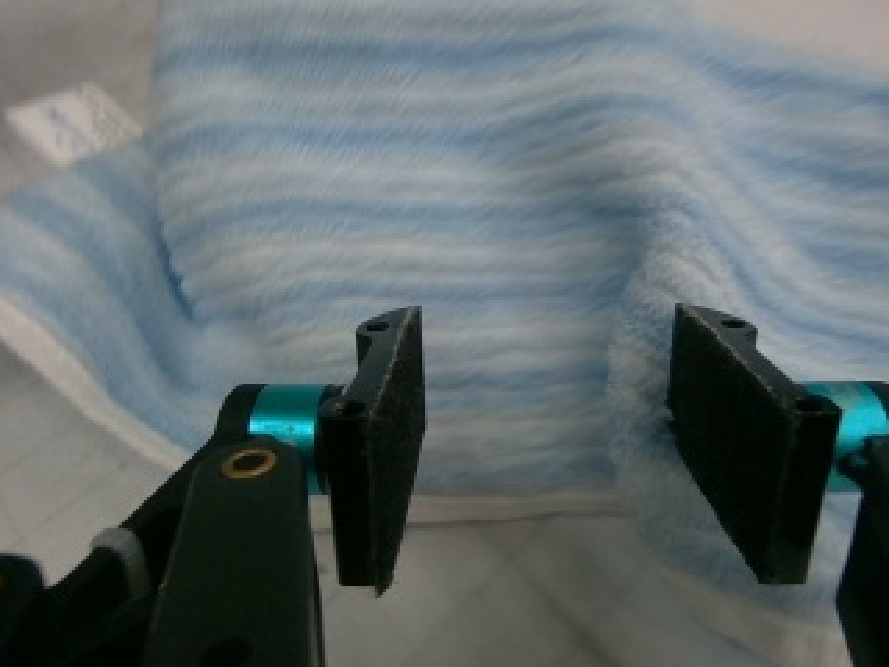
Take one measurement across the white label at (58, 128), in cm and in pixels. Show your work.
Physical span ≈ 3.5 cm
Edge pixels: (25, 140), (120, 108)
Span in pixels = √((120 - 25)² + (140 - 108)²) = 100 px
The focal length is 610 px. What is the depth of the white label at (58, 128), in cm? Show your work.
Depth = focal length · physical span / span in pixels = 610 · 3.5 / 100 = 21.4 cm
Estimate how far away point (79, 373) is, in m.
0.131
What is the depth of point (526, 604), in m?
0.114
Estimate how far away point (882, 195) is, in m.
0.167
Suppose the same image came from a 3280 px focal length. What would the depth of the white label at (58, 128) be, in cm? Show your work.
Depth = focal length · physical span / span in pixels = 3280 · 3.5 / 100 = 114.8 cm
